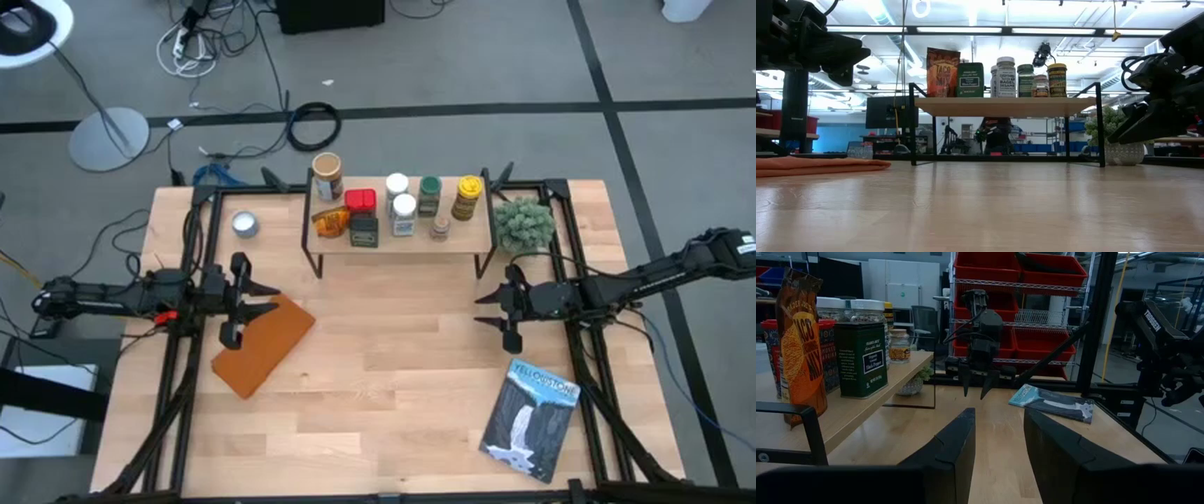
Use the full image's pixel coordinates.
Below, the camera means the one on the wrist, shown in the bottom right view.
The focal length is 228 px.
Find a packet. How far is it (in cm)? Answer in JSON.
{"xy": [798, 343], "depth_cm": 18.2}
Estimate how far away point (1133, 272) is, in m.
4.32
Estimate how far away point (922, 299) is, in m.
4.59
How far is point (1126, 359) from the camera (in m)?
4.37
